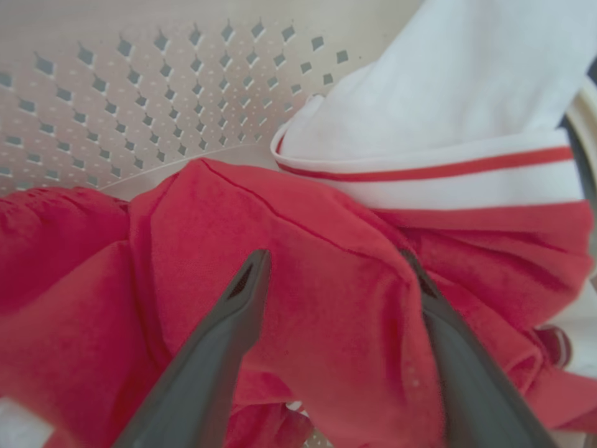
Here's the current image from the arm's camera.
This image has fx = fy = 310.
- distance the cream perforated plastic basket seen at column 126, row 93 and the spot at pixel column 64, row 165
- 5.5 cm.
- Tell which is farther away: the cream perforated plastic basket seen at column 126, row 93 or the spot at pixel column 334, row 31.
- The cream perforated plastic basket seen at column 126, row 93.
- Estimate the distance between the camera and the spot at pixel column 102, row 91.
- 12.4 cm.
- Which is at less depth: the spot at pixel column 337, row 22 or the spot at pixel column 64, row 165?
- The spot at pixel column 337, row 22.
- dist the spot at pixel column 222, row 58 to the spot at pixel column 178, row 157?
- 8.5 cm.
